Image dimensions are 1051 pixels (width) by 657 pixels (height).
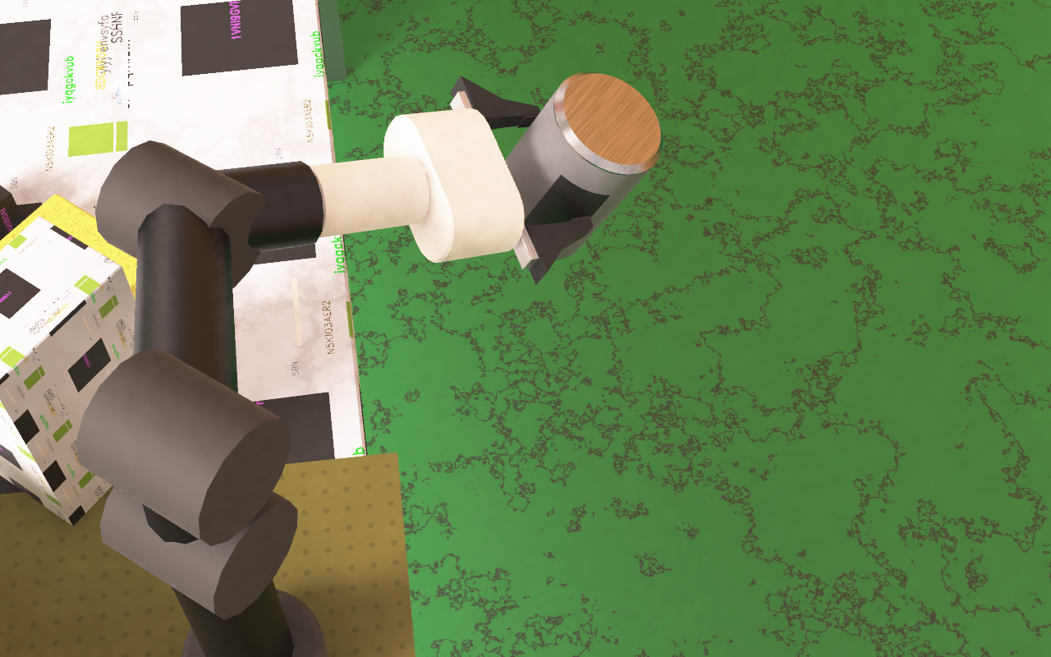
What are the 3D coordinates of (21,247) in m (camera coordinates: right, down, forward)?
(-0.281, -0.045, 0.767)

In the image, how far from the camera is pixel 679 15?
7.105ft

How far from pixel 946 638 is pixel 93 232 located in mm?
1096

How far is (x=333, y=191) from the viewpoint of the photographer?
2.471ft

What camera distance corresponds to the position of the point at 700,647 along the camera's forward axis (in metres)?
1.577

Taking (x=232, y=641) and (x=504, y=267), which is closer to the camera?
(x=232, y=641)

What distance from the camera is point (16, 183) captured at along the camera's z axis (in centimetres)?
100.5

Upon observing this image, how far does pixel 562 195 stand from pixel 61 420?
1.047 ft

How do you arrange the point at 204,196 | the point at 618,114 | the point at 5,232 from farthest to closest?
1. the point at 5,232
2. the point at 618,114
3. the point at 204,196

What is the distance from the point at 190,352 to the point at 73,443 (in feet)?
0.782

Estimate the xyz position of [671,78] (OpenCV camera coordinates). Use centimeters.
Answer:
(22.1, -37.9, 208.7)

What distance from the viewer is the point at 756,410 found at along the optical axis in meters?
1.757

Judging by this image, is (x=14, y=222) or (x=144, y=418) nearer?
(x=144, y=418)

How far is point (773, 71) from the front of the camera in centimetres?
209.8

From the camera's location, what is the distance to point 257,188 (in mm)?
728

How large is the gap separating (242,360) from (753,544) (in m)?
0.897

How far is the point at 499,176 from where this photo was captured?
2.637 feet
